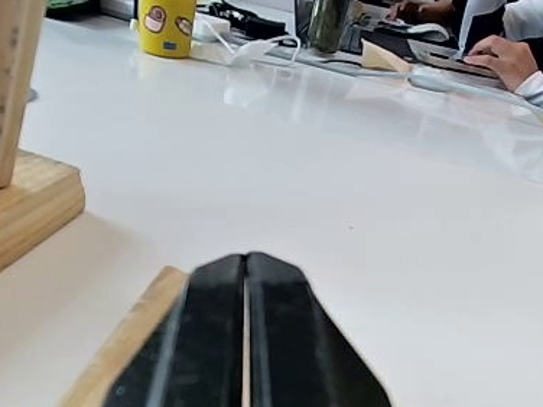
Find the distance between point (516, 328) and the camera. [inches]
roughly 8.8 in

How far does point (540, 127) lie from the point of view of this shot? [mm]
roughly 671 mm

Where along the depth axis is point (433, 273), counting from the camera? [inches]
roughly 10.0 in

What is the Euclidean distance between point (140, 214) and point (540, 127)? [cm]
roughly 63.2 cm

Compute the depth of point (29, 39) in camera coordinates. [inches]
roughly 6.5 in

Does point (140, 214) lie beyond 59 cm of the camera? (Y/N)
N

